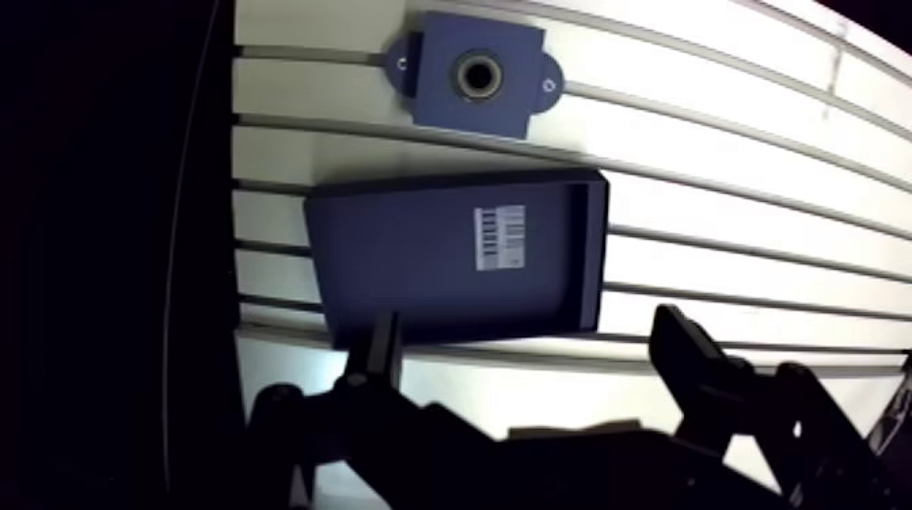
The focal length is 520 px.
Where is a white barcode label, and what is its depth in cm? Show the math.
Pixel: (498, 238)
Endpoints: (475, 238), (525, 238)
Size in pixels = 525 - 475 = 50 px
Physical size ≈ 3.7 cm
Distance from the camera = focal length × physical size / size in pixels = 520 × 3.7 / 50 = 38.5 cm
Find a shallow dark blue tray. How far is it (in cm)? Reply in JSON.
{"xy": [407, 265], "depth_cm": 39.4}
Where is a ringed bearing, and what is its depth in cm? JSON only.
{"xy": [478, 73], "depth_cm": 31.2}
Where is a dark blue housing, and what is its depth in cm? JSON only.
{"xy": [433, 84], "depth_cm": 31.3}
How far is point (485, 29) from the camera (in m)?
0.297
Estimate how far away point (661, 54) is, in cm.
32.4
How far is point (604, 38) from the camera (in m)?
0.320
